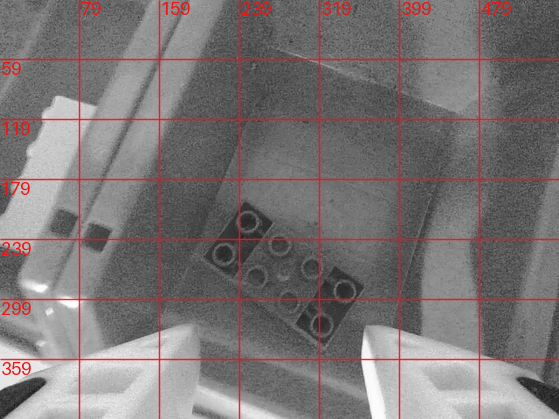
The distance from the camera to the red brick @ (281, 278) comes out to 0.143 meters.
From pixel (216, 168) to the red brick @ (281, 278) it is 0.055 meters.
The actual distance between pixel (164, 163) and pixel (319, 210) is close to 0.086 meters.
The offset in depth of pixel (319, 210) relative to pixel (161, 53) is 0.070 meters.
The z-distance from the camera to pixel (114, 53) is 0.177 meters.
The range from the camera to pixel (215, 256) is 0.144 meters.
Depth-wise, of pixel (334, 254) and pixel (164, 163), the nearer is pixel (164, 163).
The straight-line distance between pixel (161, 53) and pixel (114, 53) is 0.106 meters.
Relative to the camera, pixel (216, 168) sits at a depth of 0.147 meters.
